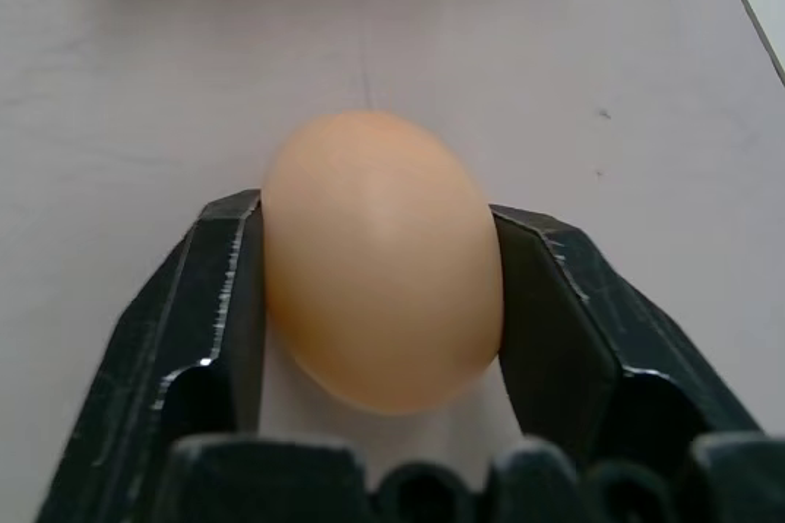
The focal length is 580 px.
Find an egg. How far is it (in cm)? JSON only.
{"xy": [386, 304], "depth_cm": 7.8}
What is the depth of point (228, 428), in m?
0.063
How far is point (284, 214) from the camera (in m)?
0.087
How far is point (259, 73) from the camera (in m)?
0.113
